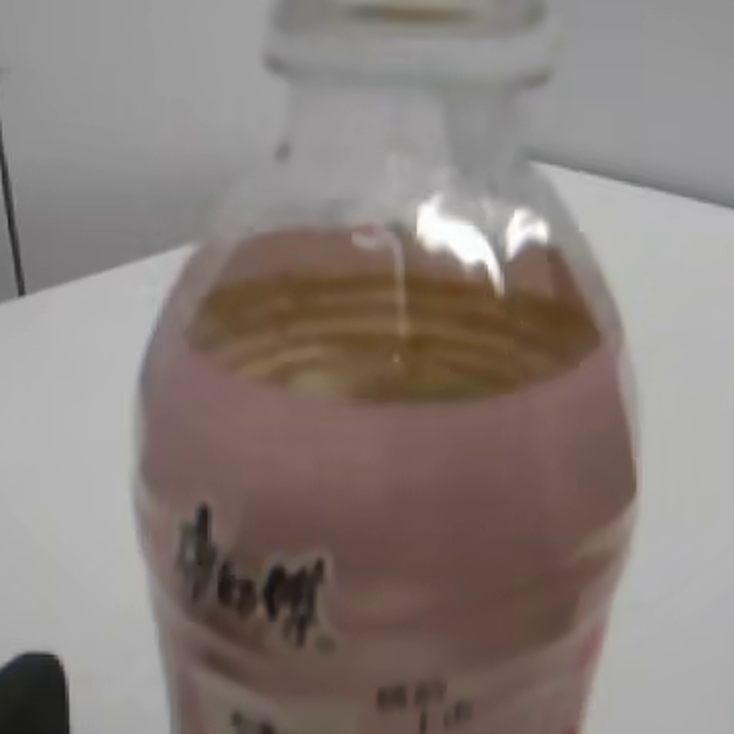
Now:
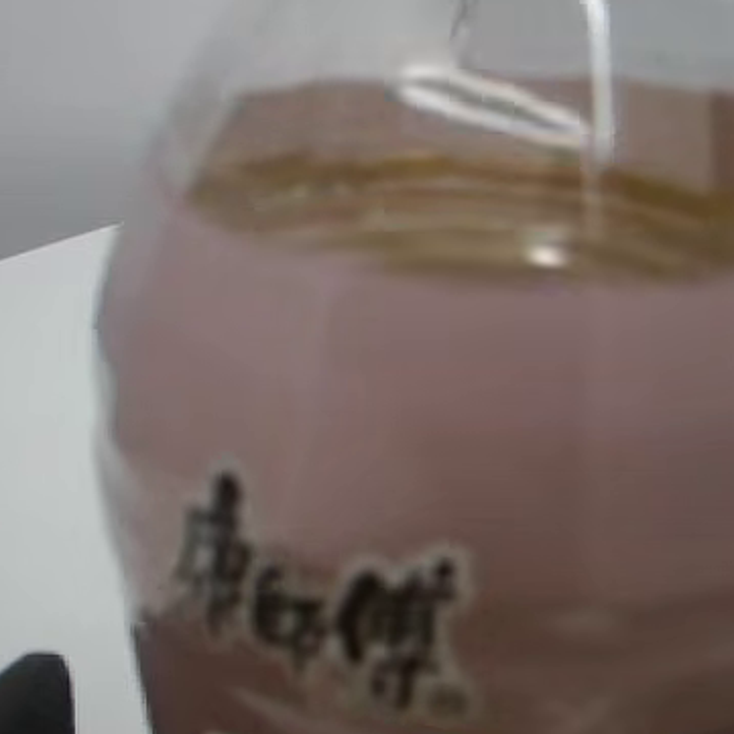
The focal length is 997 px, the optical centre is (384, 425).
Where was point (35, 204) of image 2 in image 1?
[86, 234]
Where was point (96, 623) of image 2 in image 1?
[126, 617]
